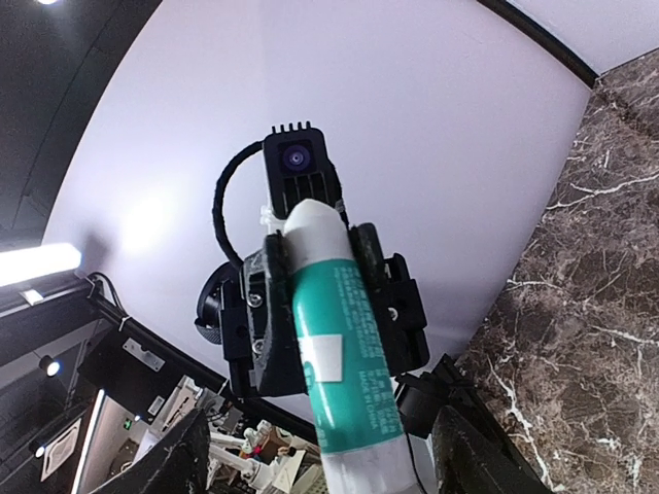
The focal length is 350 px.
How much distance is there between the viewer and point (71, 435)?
138.28 inches

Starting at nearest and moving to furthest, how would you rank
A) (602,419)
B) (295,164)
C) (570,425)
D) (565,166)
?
(295,164) → (602,419) → (570,425) → (565,166)

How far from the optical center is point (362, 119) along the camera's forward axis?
627 millimetres

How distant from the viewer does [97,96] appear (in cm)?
254.7

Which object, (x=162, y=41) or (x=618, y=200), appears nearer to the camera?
(x=618, y=200)

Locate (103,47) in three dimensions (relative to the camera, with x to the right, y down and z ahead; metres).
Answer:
(-1.859, -1.715, 2.302)

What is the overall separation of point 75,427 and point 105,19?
484.5 cm

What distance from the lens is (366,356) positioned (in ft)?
0.282

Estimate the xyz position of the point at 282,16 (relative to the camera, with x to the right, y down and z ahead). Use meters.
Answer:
(-0.076, -0.469, 0.612)

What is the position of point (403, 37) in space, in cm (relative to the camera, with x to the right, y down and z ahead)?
(16.7, -42.2, 61.1)

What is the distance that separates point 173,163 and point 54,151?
281.1 centimetres

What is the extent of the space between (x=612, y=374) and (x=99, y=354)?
0.979m

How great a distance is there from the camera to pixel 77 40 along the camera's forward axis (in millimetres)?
2016

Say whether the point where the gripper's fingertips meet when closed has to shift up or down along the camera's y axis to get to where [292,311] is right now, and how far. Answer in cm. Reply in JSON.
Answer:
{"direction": "up", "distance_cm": 3.3}

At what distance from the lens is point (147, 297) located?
67.0 centimetres

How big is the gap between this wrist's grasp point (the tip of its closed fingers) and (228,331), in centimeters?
9.2

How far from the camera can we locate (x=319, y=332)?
90 millimetres

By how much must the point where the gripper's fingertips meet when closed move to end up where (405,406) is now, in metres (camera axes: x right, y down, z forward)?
(0.112, 0.158, 0.333)

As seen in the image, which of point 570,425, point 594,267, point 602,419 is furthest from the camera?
point 594,267

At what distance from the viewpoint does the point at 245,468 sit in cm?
109.9

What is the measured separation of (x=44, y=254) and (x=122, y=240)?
0.175 m

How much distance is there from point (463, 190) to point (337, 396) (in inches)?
24.85

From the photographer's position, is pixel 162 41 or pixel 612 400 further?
pixel 162 41

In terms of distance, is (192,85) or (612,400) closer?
(612,400)

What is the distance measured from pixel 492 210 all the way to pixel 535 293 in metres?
0.201

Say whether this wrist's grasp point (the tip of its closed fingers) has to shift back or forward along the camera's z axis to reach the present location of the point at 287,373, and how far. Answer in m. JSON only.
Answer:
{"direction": "forward", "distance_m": 0.036}

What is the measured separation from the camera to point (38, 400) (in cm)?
315.9
